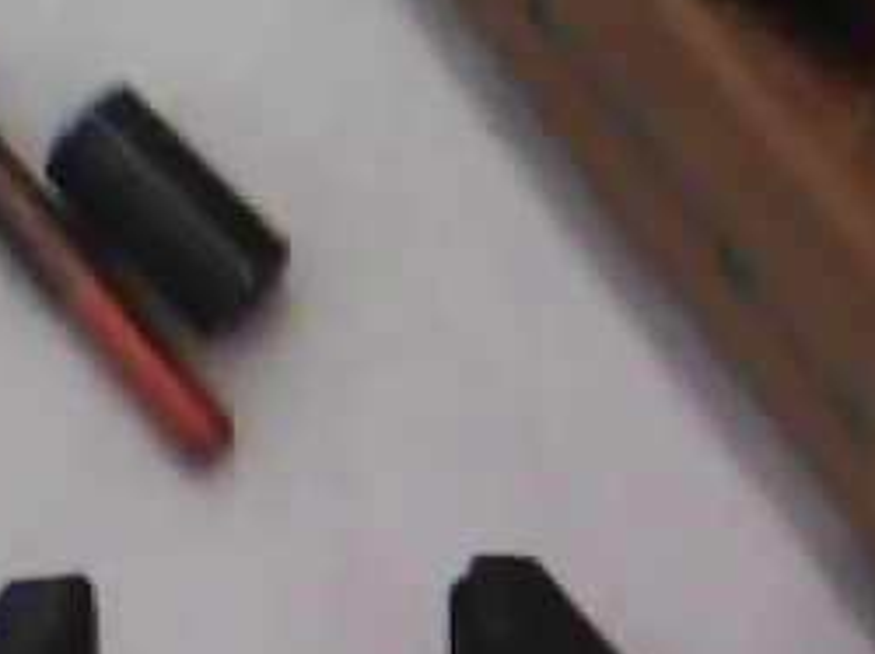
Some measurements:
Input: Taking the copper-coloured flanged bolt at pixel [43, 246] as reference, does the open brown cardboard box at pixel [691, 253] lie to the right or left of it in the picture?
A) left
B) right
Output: B)
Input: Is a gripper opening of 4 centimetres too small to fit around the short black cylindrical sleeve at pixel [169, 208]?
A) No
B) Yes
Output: A)
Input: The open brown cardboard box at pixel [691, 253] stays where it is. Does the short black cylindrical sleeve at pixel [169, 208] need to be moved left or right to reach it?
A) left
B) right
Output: B)
